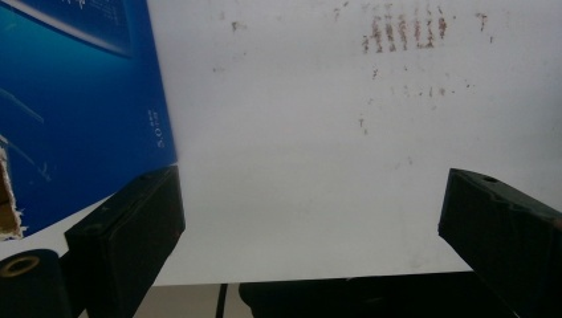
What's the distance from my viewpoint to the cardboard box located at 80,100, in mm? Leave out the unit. 163
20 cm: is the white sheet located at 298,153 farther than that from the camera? yes
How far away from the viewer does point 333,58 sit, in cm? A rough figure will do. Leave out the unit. 26
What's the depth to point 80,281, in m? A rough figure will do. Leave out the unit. 0.06
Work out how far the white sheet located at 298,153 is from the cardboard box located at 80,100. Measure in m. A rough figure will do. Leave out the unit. 0.18
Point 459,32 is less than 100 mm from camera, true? no
